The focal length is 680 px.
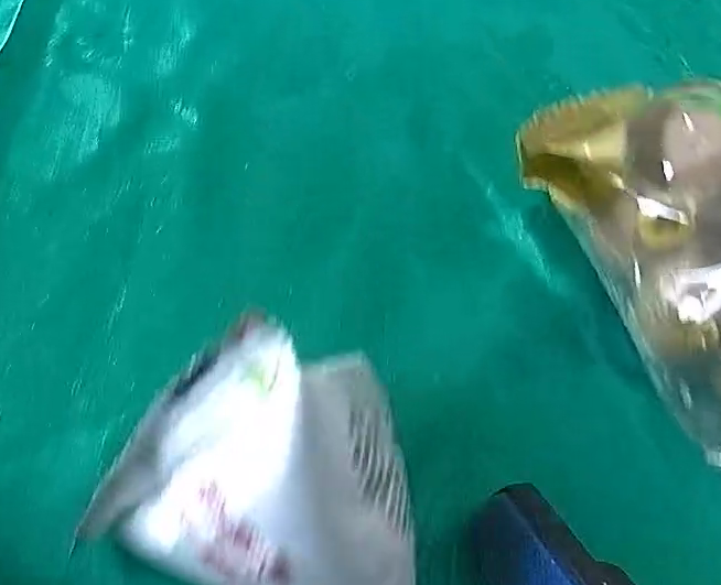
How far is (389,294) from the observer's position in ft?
0.47

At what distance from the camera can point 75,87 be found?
16.1 centimetres

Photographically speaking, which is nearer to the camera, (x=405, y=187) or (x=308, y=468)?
(x=308, y=468)

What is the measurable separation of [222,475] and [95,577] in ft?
0.13

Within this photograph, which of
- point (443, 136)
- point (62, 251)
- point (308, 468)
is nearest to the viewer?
point (308, 468)

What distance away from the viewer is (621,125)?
127mm

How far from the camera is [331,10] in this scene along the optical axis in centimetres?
20.1

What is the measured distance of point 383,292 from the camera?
143 mm

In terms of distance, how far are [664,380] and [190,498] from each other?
0.347ft

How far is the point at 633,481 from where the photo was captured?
0.13 m

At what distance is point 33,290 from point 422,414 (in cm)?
8.1

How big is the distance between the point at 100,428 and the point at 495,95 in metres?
0.14

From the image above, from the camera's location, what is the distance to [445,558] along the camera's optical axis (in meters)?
0.11

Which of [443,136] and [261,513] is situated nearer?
[261,513]

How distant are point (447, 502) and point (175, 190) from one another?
0.09 m

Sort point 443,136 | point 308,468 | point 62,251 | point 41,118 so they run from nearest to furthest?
point 308,468
point 62,251
point 41,118
point 443,136

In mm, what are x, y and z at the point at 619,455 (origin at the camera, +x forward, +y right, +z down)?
(133, 55, 33)

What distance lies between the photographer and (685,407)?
137 mm

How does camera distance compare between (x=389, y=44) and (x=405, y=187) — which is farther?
(x=389, y=44)

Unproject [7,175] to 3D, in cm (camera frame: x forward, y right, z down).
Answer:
(14.0, -8.0, -2.8)

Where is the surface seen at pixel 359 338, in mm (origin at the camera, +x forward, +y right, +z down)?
(135, 0, 9)

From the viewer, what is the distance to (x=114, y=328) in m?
0.12

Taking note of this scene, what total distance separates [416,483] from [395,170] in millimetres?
77
